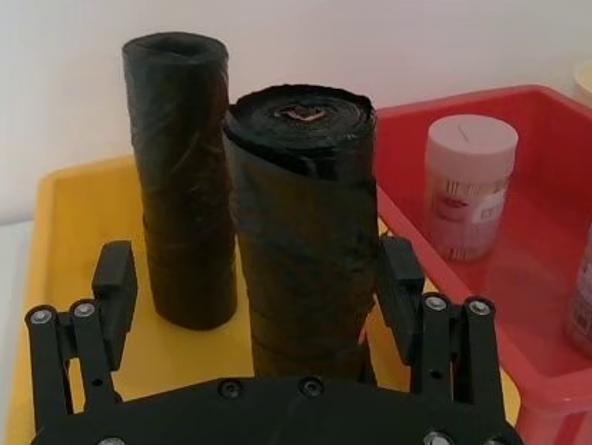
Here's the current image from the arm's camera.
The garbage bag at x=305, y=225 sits 18 centimetres from the camera.
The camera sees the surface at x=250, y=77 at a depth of 41 centimetres.
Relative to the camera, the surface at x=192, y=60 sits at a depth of 25 centimetres.
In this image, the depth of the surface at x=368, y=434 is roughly 11 centimetres.
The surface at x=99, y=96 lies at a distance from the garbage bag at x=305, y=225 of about 25 centimetres.
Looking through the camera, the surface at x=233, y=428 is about 11 centimetres away.
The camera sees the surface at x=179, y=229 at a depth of 29 centimetres.
